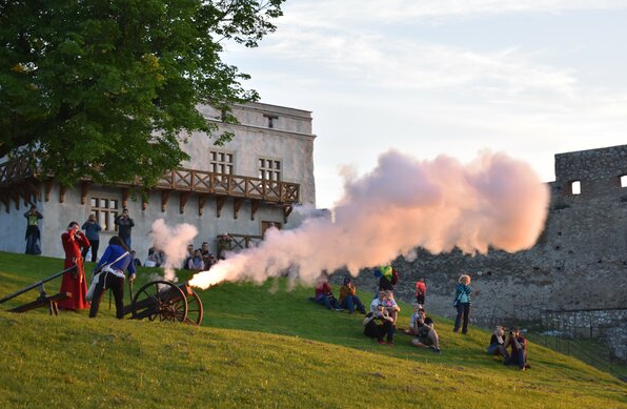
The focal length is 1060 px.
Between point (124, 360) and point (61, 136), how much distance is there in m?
12.9

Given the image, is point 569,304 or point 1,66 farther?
point 569,304

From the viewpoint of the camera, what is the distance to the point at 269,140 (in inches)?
2174

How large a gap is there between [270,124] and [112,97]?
27.6m

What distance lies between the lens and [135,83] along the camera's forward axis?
27368 millimetres

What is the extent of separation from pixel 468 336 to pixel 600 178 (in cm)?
2670

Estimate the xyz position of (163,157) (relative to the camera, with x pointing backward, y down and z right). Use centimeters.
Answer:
(-3183, -142, -451)

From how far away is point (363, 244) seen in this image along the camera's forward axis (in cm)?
3066

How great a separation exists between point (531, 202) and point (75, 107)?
44.9ft

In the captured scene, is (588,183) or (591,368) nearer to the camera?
(591,368)

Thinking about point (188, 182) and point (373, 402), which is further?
point (188, 182)

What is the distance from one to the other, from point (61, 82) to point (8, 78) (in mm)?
1302

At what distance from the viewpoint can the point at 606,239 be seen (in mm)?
53710

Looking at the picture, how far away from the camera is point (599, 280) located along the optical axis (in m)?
53.3

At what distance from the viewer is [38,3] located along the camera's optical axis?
28537 millimetres

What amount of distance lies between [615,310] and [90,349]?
35662mm

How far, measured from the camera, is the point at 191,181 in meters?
49.5

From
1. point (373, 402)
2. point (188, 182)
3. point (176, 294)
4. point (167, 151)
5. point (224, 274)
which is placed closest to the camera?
point (373, 402)

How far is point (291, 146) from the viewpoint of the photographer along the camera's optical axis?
5591 cm

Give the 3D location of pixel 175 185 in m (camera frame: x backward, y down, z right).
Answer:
(-48.79, -0.87, -6.38)

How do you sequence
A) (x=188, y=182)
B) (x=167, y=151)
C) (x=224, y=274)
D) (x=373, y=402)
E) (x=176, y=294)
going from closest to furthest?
(x=373, y=402) → (x=176, y=294) → (x=224, y=274) → (x=167, y=151) → (x=188, y=182)

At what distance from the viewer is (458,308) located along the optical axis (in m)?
31.0

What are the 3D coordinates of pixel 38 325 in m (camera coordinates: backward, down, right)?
(-18.47, 2.11, -4.81)
